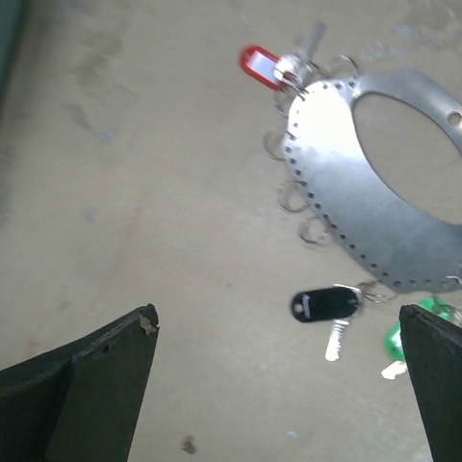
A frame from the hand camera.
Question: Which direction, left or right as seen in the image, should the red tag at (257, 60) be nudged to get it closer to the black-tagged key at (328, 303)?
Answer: Right

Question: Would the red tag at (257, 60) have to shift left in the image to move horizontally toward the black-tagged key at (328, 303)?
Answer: No

